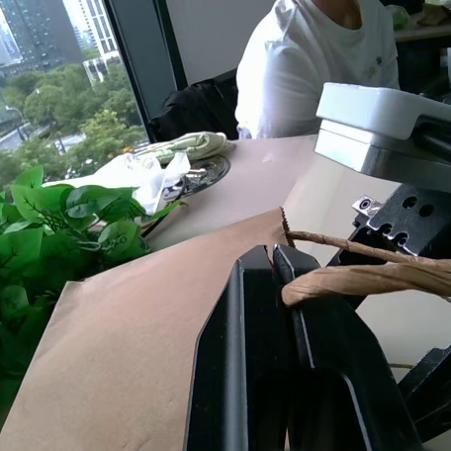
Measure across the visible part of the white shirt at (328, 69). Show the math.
True span ≈ 37.5 cm
Opposite edges: (237, 69), (397, 69)
Span in pixels = 397 - 237 = 160 px
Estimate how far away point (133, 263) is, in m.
0.23
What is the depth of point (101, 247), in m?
0.40
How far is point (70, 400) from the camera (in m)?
0.15
